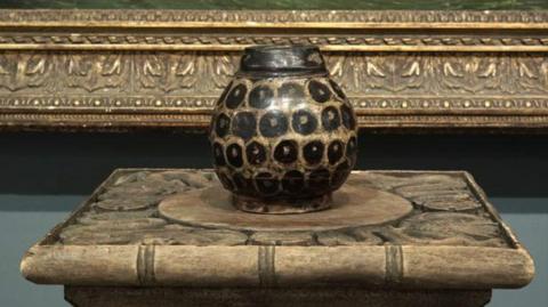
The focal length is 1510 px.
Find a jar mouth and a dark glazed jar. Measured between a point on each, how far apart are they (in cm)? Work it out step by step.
Jar mouth: pixel (283, 59), depth ≈ 195.5 cm
Dark glazed jar: pixel (283, 131), depth ≈ 192.3 cm
Gap across the image ≈ 9.3 cm
Depth gap = 195.5 - 192.3 = 3.2 cm
Distance = √(gap across the image² + depth gap²) = √(9.3² + 3.2²) = 9.8 cm
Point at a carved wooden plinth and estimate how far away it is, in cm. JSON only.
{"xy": [281, 256], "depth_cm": 179.6}
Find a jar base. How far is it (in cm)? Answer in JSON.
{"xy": [281, 204], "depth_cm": 198.0}
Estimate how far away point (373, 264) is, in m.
1.792
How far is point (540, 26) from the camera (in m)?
2.419
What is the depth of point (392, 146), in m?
2.500
